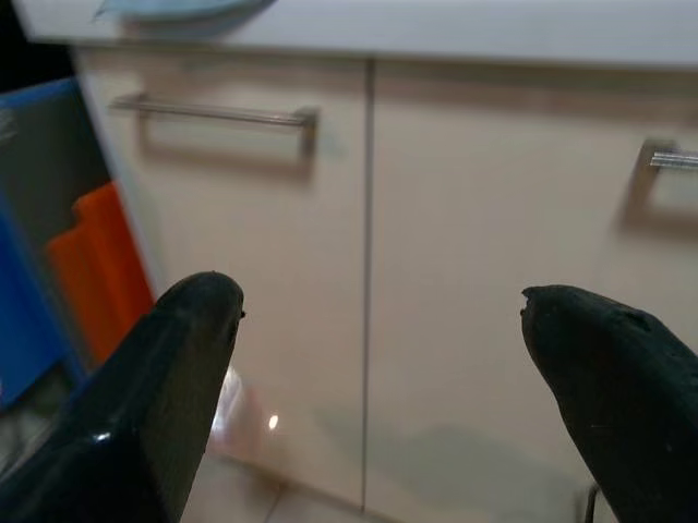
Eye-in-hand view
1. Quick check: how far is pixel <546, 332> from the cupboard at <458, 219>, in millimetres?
273 mm
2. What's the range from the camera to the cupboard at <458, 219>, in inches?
14.1 in
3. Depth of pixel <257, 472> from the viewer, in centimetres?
78.2 cm
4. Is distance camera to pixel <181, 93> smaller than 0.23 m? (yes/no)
no
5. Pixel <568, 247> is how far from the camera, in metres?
0.332 m
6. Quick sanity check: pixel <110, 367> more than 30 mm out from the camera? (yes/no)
yes
